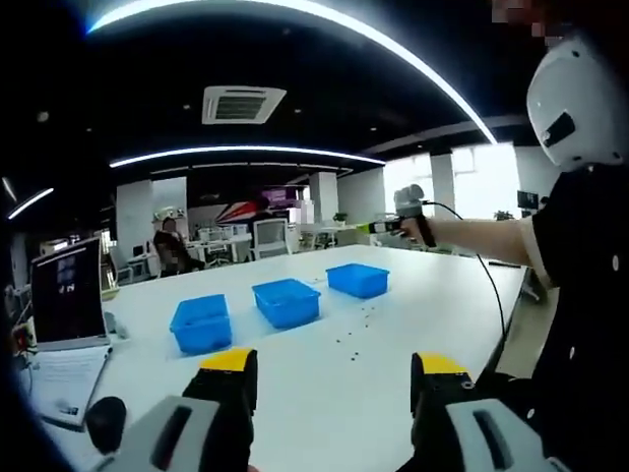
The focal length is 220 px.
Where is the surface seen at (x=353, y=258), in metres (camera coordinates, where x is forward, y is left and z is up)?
(1.006, -0.184, -0.108)

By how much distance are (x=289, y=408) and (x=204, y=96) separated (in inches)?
101.84

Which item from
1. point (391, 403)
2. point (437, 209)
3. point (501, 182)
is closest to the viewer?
point (391, 403)

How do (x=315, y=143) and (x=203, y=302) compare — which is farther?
(x=315, y=143)

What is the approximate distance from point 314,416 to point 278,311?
238 mm

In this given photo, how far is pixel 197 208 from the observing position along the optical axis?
172.11 inches

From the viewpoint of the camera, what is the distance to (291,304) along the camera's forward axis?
0.411m

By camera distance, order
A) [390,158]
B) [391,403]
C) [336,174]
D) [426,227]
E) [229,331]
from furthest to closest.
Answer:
[336,174], [390,158], [426,227], [229,331], [391,403]

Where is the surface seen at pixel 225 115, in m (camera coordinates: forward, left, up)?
(2.236, 1.141, 1.543)

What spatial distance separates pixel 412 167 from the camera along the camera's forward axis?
4.662 meters

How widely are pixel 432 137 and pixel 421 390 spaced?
456.4cm

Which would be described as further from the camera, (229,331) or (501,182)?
(501,182)

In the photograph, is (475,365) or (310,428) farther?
(475,365)

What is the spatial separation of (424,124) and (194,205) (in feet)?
16.452

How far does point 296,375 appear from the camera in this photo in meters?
0.253

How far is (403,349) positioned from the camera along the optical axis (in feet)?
0.931

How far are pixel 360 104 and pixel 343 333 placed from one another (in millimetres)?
3176

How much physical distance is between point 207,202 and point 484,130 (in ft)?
19.179

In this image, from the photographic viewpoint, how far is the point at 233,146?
10.837ft

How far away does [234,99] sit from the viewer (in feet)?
6.352

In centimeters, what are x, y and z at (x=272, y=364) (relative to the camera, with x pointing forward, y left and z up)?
(28.2, 6.7, -19.4)

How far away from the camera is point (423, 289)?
1.729ft

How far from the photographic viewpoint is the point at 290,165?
486.8 centimetres
